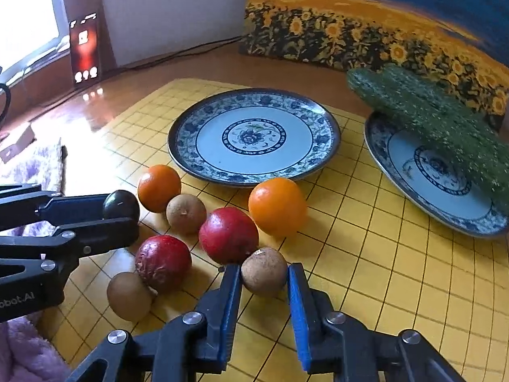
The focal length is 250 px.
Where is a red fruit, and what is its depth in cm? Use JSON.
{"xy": [228, 235], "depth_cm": 12.2}
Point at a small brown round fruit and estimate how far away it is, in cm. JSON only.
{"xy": [264, 271], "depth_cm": 10.8}
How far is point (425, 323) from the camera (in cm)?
11.5
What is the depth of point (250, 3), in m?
0.337
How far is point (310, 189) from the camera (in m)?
0.180
